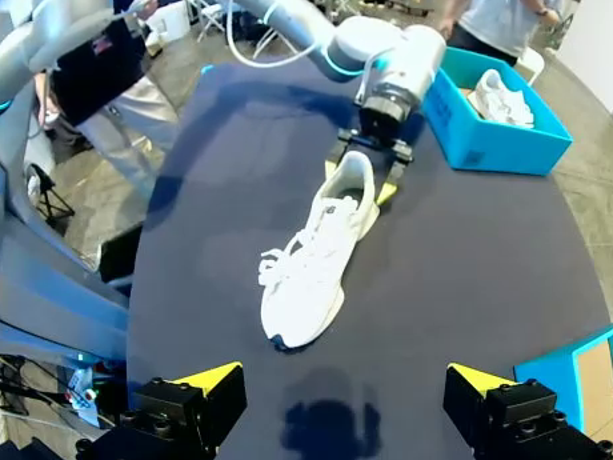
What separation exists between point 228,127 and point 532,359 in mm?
797

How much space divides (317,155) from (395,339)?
0.38m

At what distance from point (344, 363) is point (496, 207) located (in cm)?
42.6

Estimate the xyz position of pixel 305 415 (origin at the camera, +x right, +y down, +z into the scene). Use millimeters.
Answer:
(-9, 250, 324)

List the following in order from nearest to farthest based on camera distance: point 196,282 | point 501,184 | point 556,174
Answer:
point 196,282 < point 501,184 < point 556,174

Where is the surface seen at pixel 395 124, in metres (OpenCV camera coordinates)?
(0.129, -0.165, 0.394)

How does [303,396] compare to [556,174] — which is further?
[556,174]

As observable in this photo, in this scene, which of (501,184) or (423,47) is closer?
(423,47)

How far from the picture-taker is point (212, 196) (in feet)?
1.73

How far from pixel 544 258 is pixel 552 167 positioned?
0.872 feet

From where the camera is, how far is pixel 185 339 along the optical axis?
1.281 ft

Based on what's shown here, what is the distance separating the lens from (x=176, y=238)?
486 mm

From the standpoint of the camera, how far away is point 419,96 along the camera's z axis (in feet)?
1.38

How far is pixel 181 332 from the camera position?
396 mm

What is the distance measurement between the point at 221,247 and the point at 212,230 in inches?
1.69

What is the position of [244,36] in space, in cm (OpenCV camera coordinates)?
(-82.0, -232.6, 273.1)

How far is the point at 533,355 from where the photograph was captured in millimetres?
320

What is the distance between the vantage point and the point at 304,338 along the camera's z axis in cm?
35.7

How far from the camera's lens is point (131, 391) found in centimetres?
34.7

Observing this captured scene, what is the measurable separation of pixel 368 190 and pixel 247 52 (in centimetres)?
296.4

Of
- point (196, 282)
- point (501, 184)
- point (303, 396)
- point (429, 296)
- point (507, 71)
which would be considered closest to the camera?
point (303, 396)

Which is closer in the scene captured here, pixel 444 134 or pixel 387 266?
pixel 387 266

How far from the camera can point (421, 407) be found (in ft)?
1.02
